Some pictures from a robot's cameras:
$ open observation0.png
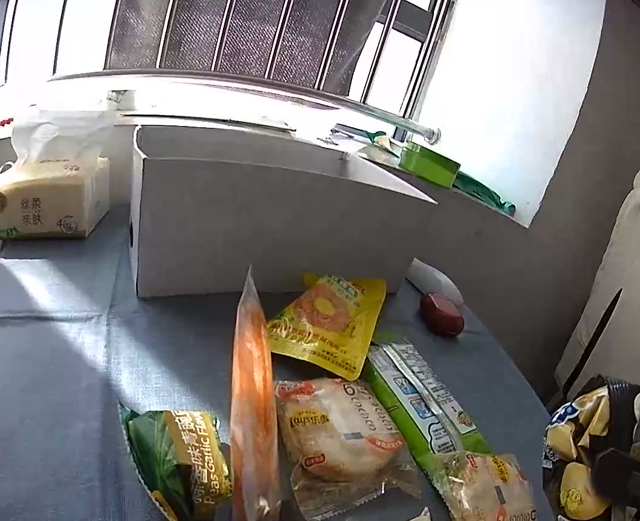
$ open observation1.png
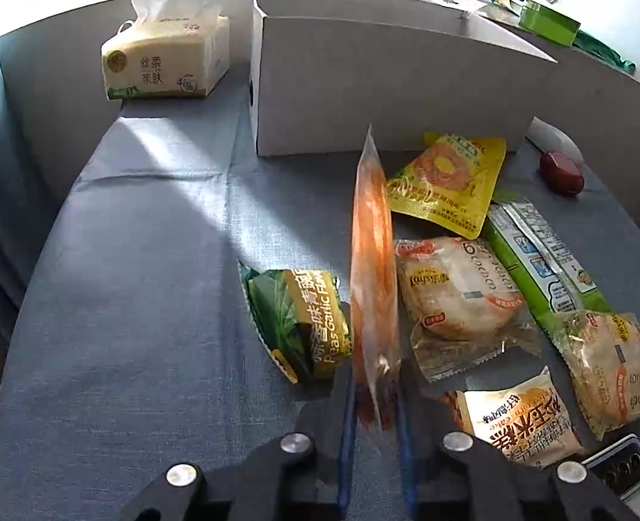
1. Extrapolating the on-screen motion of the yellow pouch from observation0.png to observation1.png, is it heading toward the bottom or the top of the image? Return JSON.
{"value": "the top"}
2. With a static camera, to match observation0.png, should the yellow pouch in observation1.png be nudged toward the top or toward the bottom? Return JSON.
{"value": "toward the bottom"}
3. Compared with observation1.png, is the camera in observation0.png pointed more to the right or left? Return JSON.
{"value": "right"}
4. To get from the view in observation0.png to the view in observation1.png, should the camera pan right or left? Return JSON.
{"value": "left"}
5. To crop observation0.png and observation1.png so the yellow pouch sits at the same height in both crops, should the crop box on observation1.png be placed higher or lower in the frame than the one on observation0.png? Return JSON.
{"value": "higher"}
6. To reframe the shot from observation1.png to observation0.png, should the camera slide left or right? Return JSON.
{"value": "right"}
